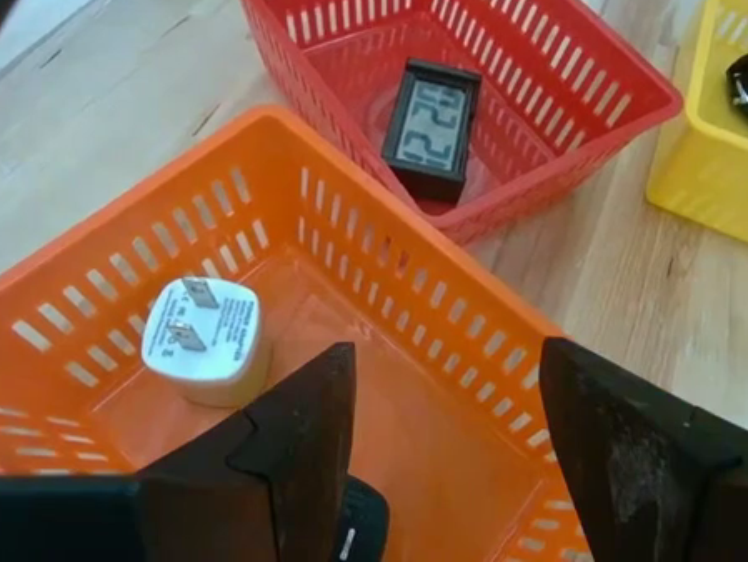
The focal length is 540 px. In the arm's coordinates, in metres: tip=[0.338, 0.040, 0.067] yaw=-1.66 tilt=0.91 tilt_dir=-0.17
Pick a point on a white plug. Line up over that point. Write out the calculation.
White plug: at (204, 341)
Where the gripper would land: (413, 452)
Offset right in the picture ≈ -0.063 m
Offset up in the picture ≈ 0.020 m
Picture right, in the arm's axes = (cos(yaw), sin(yaw)) = (cos(-1.66), sin(-1.66)) = (-0.089, -0.996)
Picture up, in the arm's axes = (-sin(yaw), cos(yaw)) = (0.996, -0.089)
Move = offset right * picture right + offset up * picture up = -0.063 * (-0.089, -0.996) + 0.020 * (0.996, -0.089) = (0.026, 0.061) m
New position = tip + move = (0.338, 0.040) + (0.026, 0.061) = (0.364, 0.101) m
Distance to move = sqrt(0.026^2 + 0.061^2) = 0.066 m
Lined up already (within 0.02 m)? 0.066 >= 0.02, so no
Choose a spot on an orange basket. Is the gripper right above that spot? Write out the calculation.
Orange basket: at (70, 319)
Where the gripper would land: (413, 452)
Offset right in the picture ≈ -0.098 m
Offset up in the picture ≈ 0.023 m
Picture right, in the arm's axes = (cos(yaw), sin(yaw)) = (cos(-1.66), sin(-1.66)) = (-0.089, -0.996)
Picture up, in the arm's axes = (-sin(yaw), cos(yaw)) = (0.996, -0.089)
Move = offset right * picture right + offset up * picture up = -0.098 * (-0.089, -0.996) + 0.023 * (0.996, -0.089) = (0.032, 0.096) m
New position = tip + move = (0.338, 0.040) + (0.032, 0.096) = (0.370, 0.136) m
Distance to move = sqrt(0.032^2 + 0.096^2) = 0.101 m
Lined up (within 0.02 m)? 0.101 >= 0.02, so no
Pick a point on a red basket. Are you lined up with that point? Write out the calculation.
Red basket: at (568, 62)
Where the gripper would land: (413, 452)
Offset right in the picture ≈ 0.060 m
Offset up in the picture ≈ 0.142 m
Picture right, in the arm's axes = (cos(yaw), sin(yaw)) = (cos(-1.66), sin(-1.66)) = (-0.089, -0.996)
Picture up, in the arm's axes = (-sin(yaw), cos(yaw)) = (0.996, -0.089)
Move = offset right * picture right + offset up * picture up = 0.060 * (-0.089, -0.996) + 0.142 * (0.996, -0.089) = (0.136, -0.072) m
New position = tip + move = (0.338, 0.040) + (0.136, -0.072) = (0.474, -0.032) m
Distance to move = sqrt(0.136^2 + (-0.072)^2) = 0.154 m
Lined up (within 0.02 m)? 0.154 >= 0.02, so no
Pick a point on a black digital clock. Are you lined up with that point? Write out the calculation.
Black digital clock: at (430, 127)
Where the gripper would land: (413, 452)
Offset right in the picture ≈ 0.007 m
Offset up in the picture ≈ 0.127 m
Picture right, in the arm's axes = (cos(yaw), sin(yaw)) = (cos(-1.66), sin(-1.66)) = (-0.089, -0.996)
Picture up, in the arm's axes = (-sin(yaw), cos(yaw)) = (0.996, -0.089)
Move = offset right * picture right + offset up * picture up = 0.007 * (-0.089, -0.996) + 0.127 * (0.996, -0.089) = (0.126, -0.018) m
New position = tip + move = (0.338, 0.040) + (0.126, -0.018) = (0.464, 0.022) m
Distance to move = sqrt(0.126^2 + (-0.018)^2) = 0.127 m
Lined up (within 0.02 m)? 0.127 >= 0.02, so no
